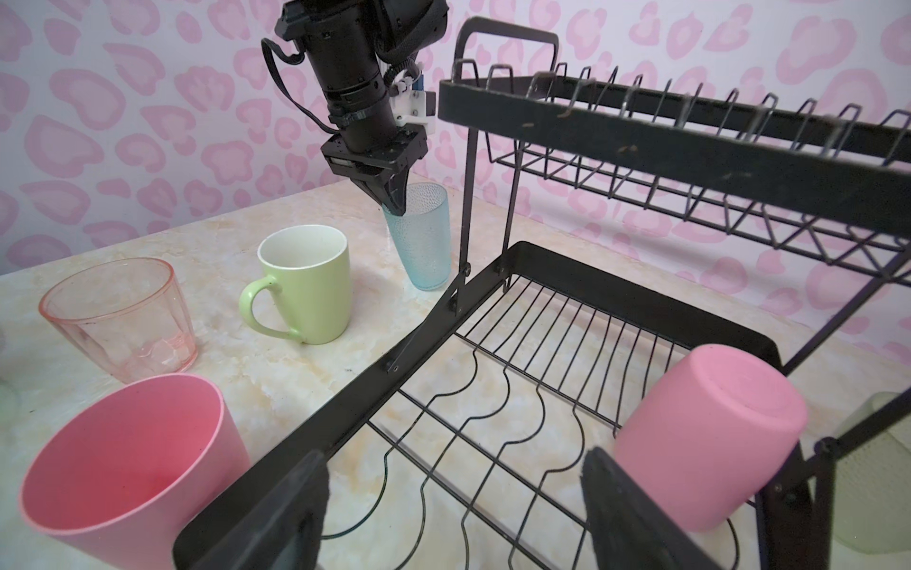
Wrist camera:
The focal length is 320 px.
Suppose an object were set at the exact midpoint of the opaque pink tumbler at pixel (710, 434) and the pale-green mug at pixel (302, 256). Would it show up right of the opaque pink tumbler at pixel (710, 434) in the image?
Answer:
no
Sorting the opaque pink tumbler at pixel (710, 434) and the pale-green mug at pixel (302, 256) by pixel x in descending order, which comes first, the pale-green mug at pixel (302, 256) or the opaque pink tumbler at pixel (710, 434)?
Answer:
the opaque pink tumbler
To centre the dish rack at pixel (729, 163) by trimming the frame, which side should I trim, right or left?
Answer:
left
Reading the photo row by row from the bottom, which of the opaque pink tumbler at pixel (710, 434) or the pale-green mug at pixel (302, 256) would you reach first?
Answer:
the opaque pink tumbler
